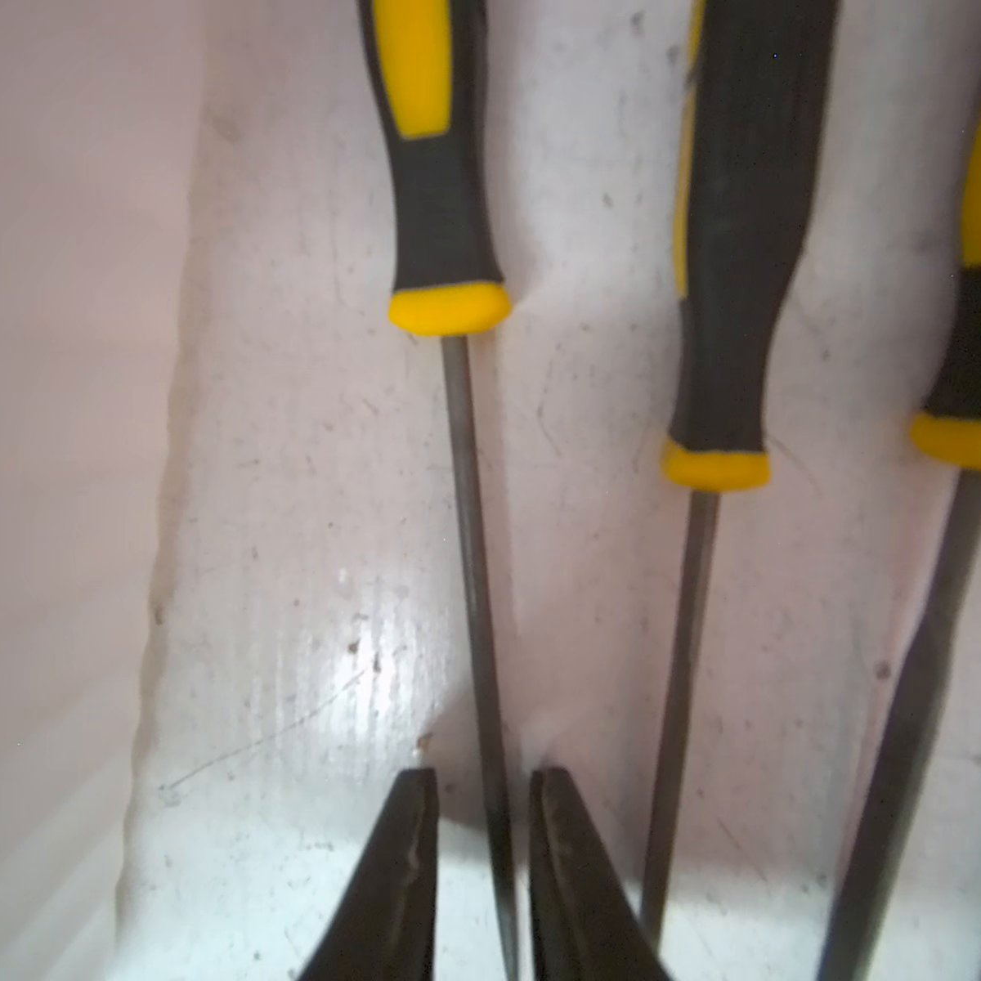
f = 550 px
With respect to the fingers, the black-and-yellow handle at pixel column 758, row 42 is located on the right.
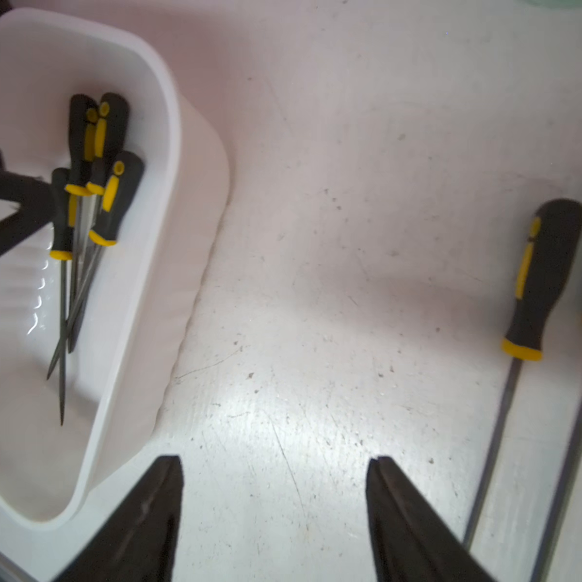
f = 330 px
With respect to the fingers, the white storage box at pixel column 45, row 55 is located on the left.
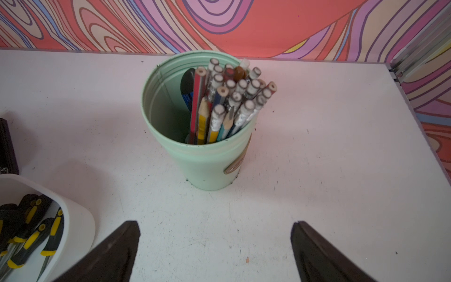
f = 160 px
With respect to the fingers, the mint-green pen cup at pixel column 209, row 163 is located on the left.
